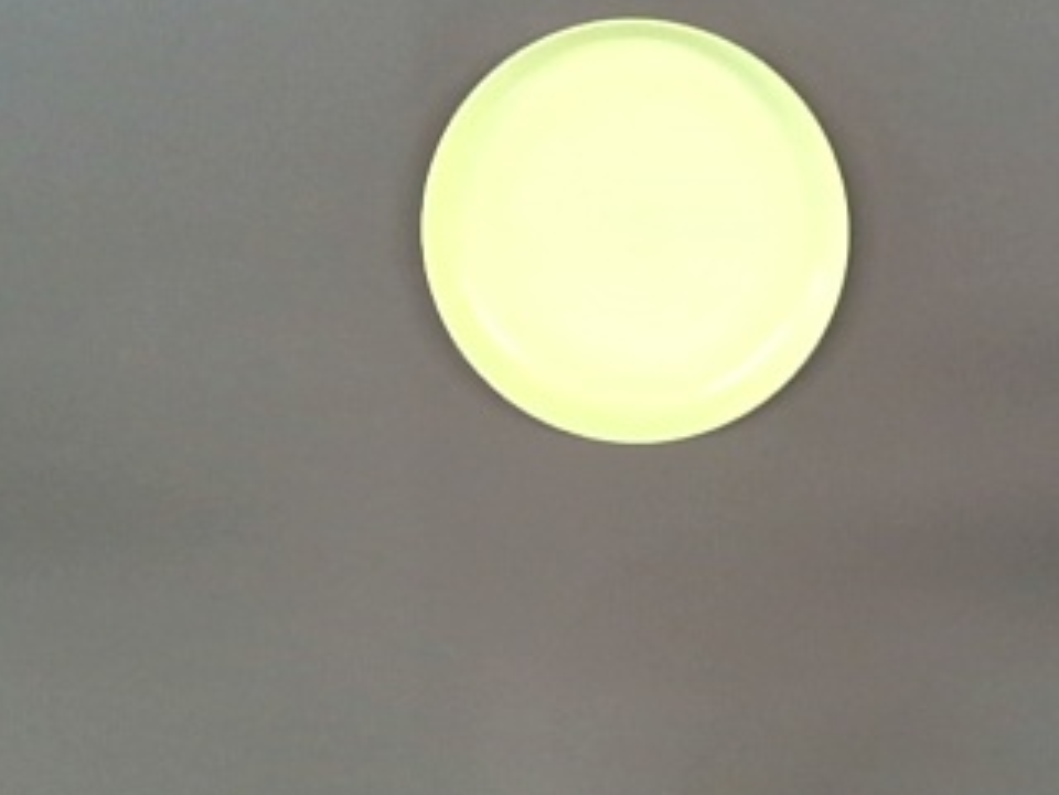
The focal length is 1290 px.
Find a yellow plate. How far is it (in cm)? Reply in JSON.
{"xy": [633, 193], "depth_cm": 56.1}
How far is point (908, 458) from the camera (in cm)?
60.3
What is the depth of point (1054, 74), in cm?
55.1
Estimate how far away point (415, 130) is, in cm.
55.5
